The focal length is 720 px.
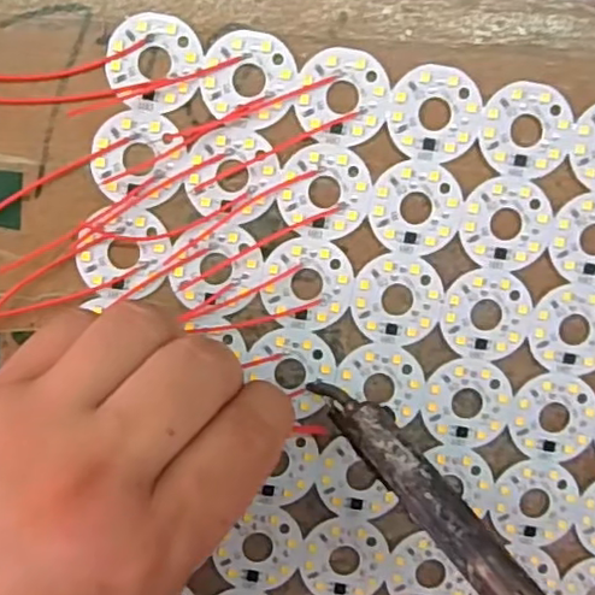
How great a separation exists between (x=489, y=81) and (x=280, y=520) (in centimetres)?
16.2

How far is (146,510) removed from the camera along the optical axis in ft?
0.536

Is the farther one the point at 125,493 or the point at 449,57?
the point at 449,57

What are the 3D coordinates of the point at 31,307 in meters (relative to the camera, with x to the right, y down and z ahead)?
(-0.088, 0.004, 0.226)

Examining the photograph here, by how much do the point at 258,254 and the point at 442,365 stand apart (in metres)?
0.073

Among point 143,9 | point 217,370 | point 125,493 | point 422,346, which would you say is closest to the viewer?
point 125,493

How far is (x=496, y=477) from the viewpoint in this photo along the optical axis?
0.259m

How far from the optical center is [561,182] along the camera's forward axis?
252mm

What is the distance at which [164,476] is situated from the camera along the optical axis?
170 millimetres

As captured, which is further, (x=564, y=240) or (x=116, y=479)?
(x=564, y=240)

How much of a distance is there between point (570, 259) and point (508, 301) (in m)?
0.025

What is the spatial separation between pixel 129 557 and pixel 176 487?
1.9 centimetres

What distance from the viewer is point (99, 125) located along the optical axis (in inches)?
8.85

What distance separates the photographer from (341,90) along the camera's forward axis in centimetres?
23.6

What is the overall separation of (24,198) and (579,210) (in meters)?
0.183

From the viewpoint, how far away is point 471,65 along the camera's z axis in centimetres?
24.3

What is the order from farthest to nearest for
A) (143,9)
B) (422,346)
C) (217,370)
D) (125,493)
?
(422,346) → (143,9) → (217,370) → (125,493)

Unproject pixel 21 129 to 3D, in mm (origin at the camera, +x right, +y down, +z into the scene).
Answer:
(-90, -54, 221)

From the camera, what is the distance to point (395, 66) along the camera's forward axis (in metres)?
0.239

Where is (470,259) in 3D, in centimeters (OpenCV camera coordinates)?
(5.6, -1.2, 24.9)

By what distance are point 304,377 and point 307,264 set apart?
0.125ft

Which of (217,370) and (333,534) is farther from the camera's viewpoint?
(333,534)

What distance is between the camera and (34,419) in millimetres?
169
